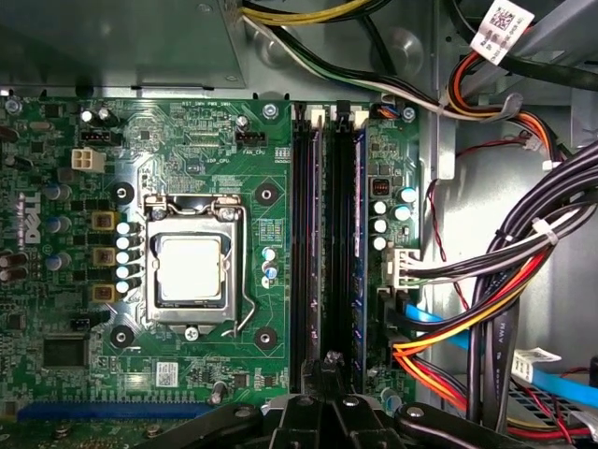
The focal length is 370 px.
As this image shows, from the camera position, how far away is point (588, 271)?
0.220m

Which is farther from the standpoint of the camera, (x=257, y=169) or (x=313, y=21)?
(x=257, y=169)

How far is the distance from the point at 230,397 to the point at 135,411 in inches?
1.89

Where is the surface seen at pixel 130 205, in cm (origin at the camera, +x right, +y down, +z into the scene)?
(-8.7, -1.3, 19.1)

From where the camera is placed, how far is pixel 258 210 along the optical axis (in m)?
0.194

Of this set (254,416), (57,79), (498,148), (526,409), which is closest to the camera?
(254,416)

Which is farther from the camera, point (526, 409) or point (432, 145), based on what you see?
point (432, 145)

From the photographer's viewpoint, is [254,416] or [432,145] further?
[432,145]

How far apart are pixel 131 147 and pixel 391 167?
0.136m

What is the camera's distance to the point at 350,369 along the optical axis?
18.5cm

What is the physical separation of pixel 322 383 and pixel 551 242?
0.334ft

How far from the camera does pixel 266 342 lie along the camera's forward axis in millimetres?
194

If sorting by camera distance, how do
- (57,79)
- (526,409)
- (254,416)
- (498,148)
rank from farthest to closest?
1. (498,148)
2. (57,79)
3. (526,409)
4. (254,416)

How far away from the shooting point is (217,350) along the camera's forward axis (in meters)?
0.194

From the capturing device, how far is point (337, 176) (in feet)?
0.618

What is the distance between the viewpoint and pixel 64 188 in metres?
0.190

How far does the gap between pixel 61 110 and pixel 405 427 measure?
0.692ft

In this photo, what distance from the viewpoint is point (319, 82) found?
0.202m

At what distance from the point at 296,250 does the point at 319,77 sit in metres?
0.095

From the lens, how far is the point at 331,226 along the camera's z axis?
0.190m

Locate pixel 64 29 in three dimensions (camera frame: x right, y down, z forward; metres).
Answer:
(-0.091, -0.078, 0.142)

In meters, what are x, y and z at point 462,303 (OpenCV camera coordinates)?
(0.092, 0.041, 0.206)

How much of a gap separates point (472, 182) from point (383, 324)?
0.099 metres
